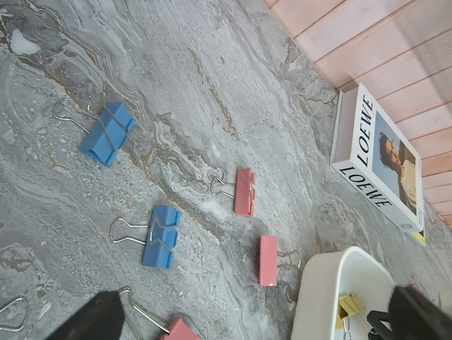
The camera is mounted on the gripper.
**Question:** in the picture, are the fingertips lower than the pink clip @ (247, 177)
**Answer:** yes

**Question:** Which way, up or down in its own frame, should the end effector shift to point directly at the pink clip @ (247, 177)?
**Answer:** down

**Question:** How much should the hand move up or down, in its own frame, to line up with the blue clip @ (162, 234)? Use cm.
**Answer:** 10.0 cm down

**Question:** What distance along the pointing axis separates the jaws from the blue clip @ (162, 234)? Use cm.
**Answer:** approximately 12.9 cm

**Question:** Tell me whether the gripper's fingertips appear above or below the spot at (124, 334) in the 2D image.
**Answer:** above

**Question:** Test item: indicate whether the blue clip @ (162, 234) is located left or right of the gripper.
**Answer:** left

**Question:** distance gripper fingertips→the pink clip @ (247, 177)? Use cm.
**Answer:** approximately 24.2 cm

